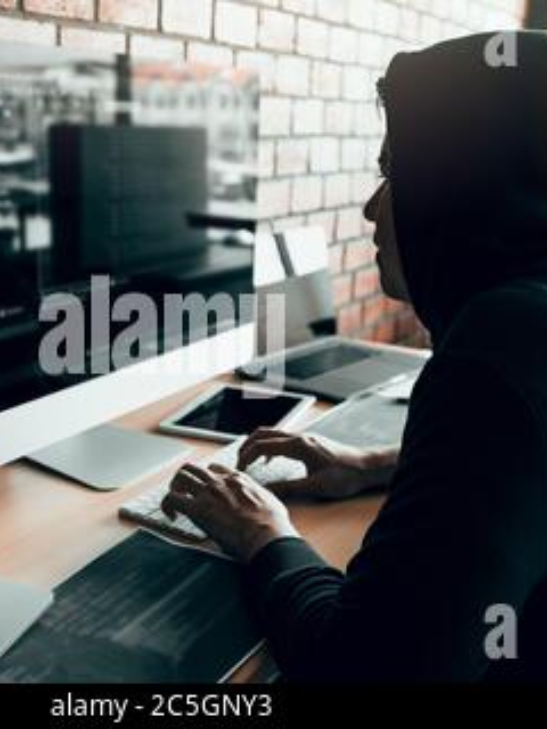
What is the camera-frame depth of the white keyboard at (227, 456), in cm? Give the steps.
Edge pixels: (118, 513), (304, 467)
Actual size across the view ≈ 24.9 cm
Size in the image = √((304 − 118)² + (513 − 467)²) = 192 px
Focal length ≈ 900 px
Distance = focal length × actual size / size in the image = 900 × 24.9 / 192 = 116.7 cm
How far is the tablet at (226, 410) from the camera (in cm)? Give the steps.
Edge pixels: (167, 434), (300, 393)
Actual size across the view ≈ 24.0 cm
Size in the image = √((300 − 167)² + (434 − 393)²) = 139 px
Distance = focal length × actual size / size in the image = 900 × 24.0 / 139 = 155.4 cm
